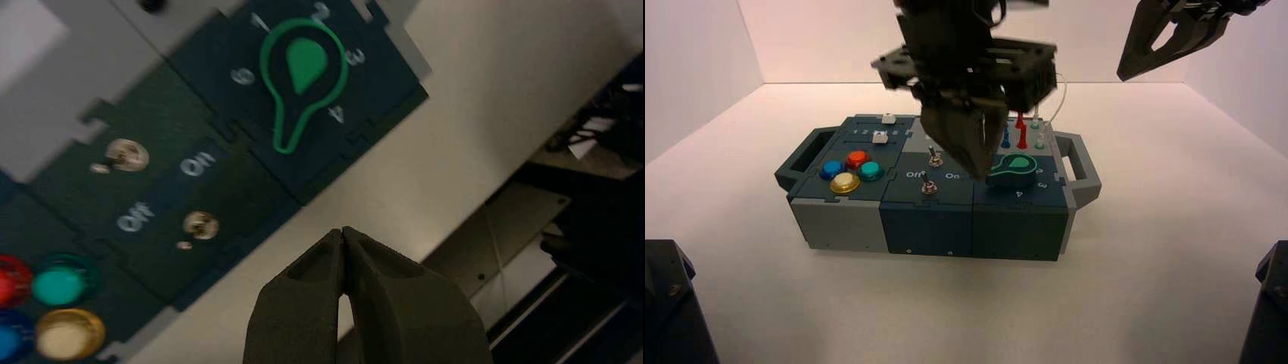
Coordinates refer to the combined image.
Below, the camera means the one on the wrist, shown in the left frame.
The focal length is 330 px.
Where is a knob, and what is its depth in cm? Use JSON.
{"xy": [303, 64], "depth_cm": 15.7}
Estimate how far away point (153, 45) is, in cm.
16.4
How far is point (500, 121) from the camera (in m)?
0.300
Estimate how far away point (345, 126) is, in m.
0.189
